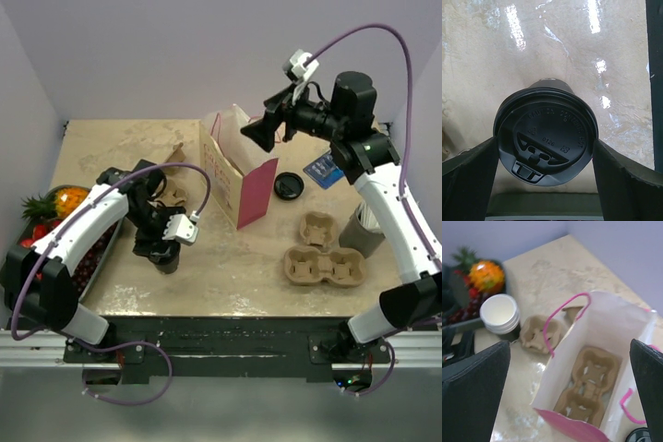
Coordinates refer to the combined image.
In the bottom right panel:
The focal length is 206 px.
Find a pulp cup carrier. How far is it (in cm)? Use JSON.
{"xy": [589, 384], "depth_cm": 50.3}
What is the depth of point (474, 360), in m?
0.10
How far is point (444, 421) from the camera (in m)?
0.07
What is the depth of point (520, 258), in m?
0.81
